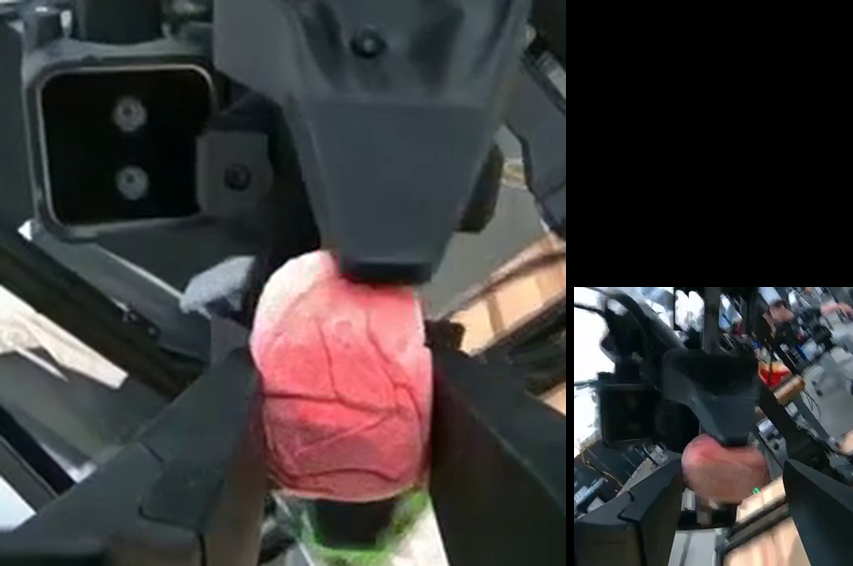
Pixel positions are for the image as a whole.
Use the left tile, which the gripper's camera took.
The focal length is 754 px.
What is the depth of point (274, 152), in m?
0.166
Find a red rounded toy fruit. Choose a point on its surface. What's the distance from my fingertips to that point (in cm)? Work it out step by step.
Where the fingertips would meet: at (352, 374), depth ≈ 10.9 cm
Red rounded toy fruit: at (339, 386), depth ≈ 9.9 cm
Forward = object depth - fingertip depth = 9.9 - 10.9 = -1.0 cm
Right of the fingertips ≈ -0.3 cm
Down from the fingertips ≈ 0.0 cm
Distance = sqrt(forward^2 + right^2 + down^2) = sqrt((-1.0)^2 + (-0.3)^2 + 0.0^2) = 1.0 cm
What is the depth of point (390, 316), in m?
0.103
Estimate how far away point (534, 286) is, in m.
0.722
